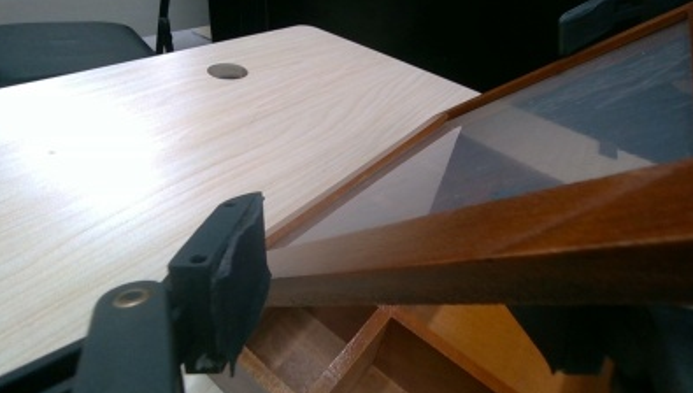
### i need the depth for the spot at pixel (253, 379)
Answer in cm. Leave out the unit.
15.2

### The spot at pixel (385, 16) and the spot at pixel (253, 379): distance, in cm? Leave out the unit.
115.3

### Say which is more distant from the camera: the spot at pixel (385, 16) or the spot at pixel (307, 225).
spot at pixel (385, 16)

